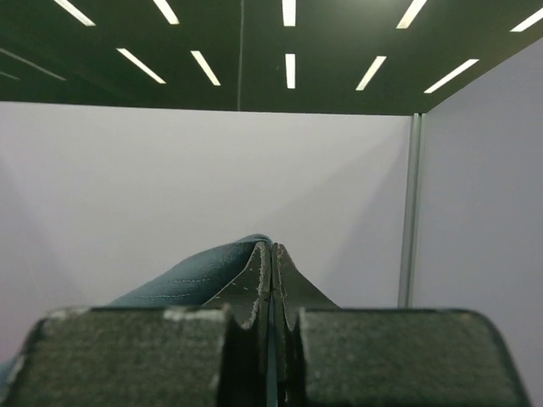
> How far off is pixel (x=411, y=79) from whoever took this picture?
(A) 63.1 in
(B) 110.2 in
(B) 110.2 in
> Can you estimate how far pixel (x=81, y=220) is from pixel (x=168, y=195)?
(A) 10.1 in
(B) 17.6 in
(A) 10.1 in
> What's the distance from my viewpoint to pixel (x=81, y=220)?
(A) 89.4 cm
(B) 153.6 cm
(A) 89.4 cm
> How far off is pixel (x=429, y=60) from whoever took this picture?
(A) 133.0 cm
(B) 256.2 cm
(B) 256.2 cm
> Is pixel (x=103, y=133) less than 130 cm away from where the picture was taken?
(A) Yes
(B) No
(A) Yes
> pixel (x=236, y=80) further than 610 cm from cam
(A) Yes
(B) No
(B) No
